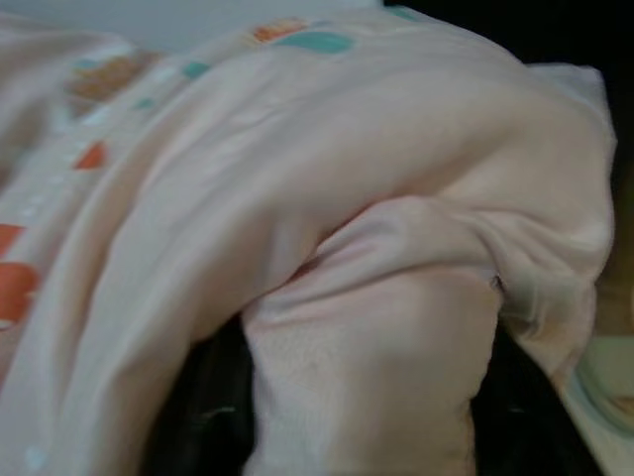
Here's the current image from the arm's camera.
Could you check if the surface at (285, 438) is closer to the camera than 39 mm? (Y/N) N
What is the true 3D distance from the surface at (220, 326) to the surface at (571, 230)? About 80 mm.
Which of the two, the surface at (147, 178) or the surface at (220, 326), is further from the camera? The surface at (147, 178) is more distant.
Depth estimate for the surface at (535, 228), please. Estimated at 86 mm.
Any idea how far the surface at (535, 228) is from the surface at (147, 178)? Approximately 101 mm.
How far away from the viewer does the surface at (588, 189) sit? Roughly 94 mm from the viewpoint.
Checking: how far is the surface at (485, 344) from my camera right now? Roughly 67 mm from the viewpoint.
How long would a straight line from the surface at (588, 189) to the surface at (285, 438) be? Close to 87 mm.
